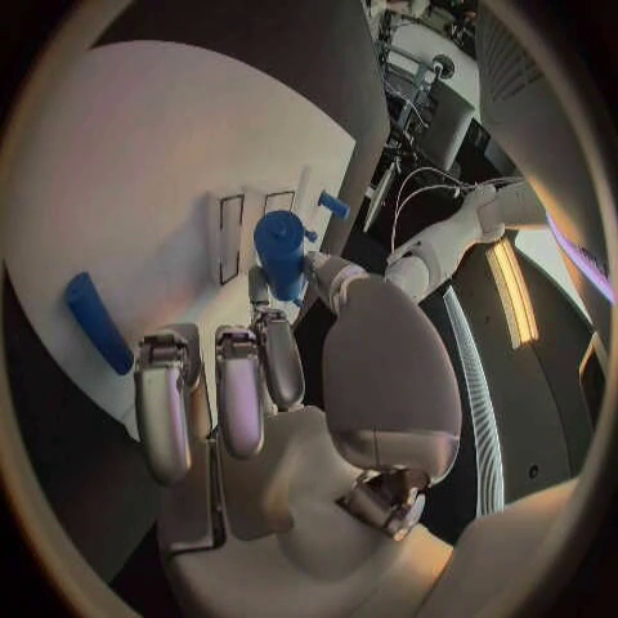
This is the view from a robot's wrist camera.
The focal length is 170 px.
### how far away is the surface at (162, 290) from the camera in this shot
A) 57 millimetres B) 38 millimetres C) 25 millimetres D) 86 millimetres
D

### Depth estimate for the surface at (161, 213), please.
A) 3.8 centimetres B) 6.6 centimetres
B

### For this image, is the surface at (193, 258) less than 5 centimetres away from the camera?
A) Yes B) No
B

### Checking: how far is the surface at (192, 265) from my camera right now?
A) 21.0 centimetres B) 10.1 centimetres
B

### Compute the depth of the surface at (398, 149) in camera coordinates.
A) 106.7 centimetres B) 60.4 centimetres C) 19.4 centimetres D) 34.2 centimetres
B

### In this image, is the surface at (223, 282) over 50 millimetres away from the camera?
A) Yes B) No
A

